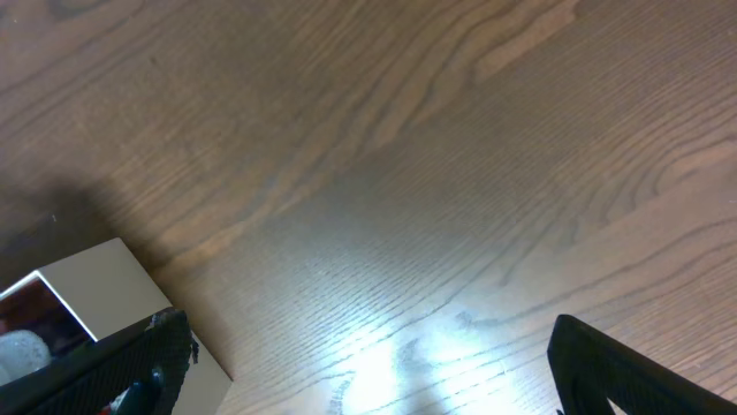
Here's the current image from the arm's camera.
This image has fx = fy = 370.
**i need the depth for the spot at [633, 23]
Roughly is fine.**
32 cm

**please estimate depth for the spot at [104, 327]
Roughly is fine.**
30 cm

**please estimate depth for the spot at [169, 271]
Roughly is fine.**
37 cm

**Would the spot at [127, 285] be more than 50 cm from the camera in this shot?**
No

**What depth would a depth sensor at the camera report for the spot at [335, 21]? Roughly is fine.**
33 cm

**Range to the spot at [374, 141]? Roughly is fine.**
34 cm

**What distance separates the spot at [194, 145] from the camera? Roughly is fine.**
35 cm

